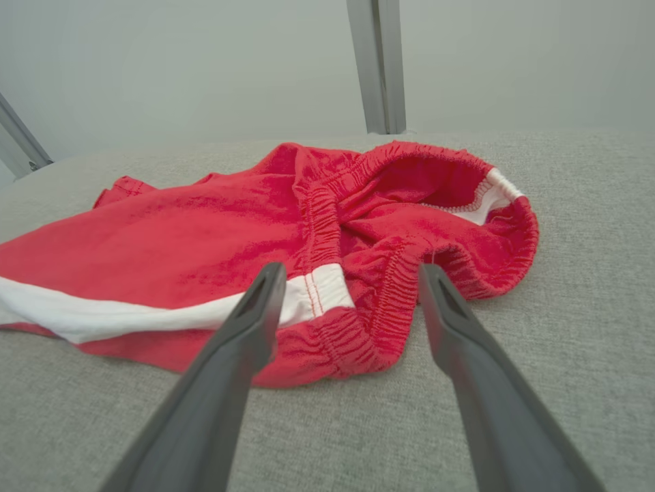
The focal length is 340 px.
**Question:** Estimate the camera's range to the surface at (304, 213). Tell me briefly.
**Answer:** Along the camera's viewing axis, the surface at (304, 213) is 18.7 cm out.

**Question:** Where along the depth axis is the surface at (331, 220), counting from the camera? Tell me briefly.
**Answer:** Relative to the camera, the surface at (331, 220) sits at a depth of 17.5 cm.

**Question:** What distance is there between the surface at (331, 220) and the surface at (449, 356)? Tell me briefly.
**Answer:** The Euclidean distance from the surface at (331, 220) to the surface at (449, 356) measures 10.7 cm.

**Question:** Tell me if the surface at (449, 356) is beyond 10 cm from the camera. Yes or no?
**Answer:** No

